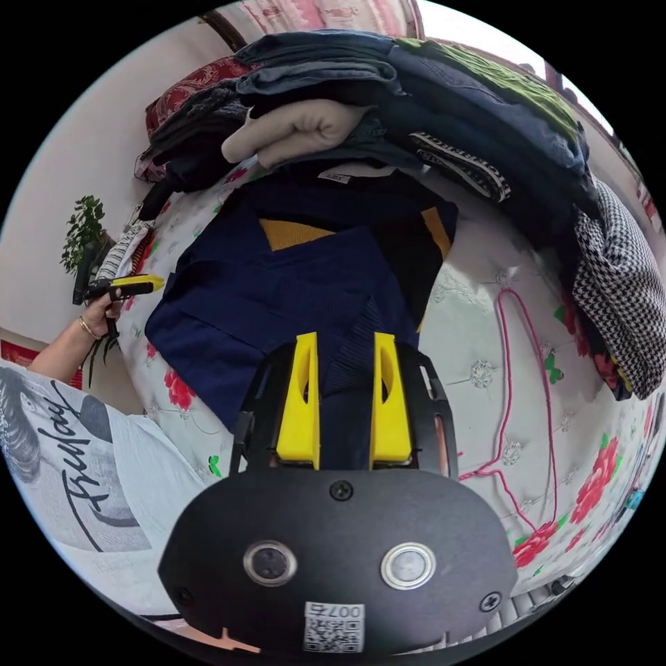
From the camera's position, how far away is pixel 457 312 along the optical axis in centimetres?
21.9

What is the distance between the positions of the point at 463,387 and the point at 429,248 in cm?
18.7

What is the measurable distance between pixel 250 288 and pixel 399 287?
220 millimetres

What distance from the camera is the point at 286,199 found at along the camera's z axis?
0.33 m

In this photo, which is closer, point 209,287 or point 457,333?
point 457,333

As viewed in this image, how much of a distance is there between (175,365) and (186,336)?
0.209 feet

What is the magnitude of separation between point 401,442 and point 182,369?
38.6 centimetres

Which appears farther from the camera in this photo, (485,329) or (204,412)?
(204,412)

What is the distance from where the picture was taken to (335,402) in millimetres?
225

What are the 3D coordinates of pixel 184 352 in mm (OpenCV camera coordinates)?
(-270, 27, 303)

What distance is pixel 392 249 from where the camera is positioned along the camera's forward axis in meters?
0.25

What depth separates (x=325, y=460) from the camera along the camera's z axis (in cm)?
21.1

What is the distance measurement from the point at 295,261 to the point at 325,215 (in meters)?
0.10

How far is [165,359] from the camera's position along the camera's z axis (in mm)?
319

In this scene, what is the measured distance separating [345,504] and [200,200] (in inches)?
31.63

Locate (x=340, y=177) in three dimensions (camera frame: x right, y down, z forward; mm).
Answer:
(21, -324, 317)

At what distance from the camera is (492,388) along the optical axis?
0.620 ft

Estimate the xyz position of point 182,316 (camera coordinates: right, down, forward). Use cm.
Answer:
(-29.6, -4.4, 32.2)

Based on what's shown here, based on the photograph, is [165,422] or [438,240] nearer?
[438,240]

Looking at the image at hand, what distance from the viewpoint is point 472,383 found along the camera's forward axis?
198 mm

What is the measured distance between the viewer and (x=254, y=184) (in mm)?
381
